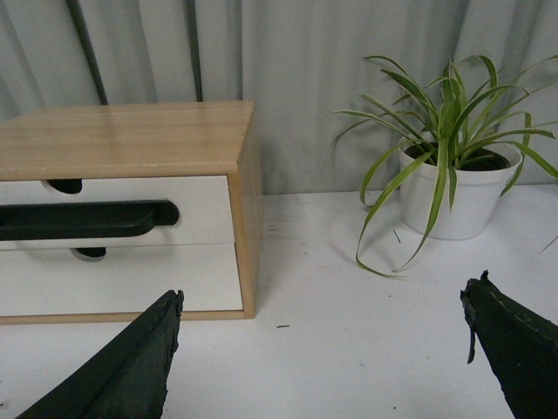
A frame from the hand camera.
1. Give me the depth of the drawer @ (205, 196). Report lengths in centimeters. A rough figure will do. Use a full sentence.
From where the picture was taken, the drawer @ (205, 196) is about 34 cm away.
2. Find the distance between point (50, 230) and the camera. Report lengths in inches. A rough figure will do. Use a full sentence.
The z-distance from the camera to point (50, 230) is 13 in.
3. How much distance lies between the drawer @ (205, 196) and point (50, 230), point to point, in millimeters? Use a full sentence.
Between the drawer @ (205, 196) and point (50, 230), the distance is 150 mm.
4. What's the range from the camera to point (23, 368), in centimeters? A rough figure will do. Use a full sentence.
The depth of point (23, 368) is 38 cm.
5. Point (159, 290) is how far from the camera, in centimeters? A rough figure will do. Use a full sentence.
Along the camera's viewing axis, point (159, 290) is 41 cm out.
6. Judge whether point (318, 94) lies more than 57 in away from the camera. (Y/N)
N
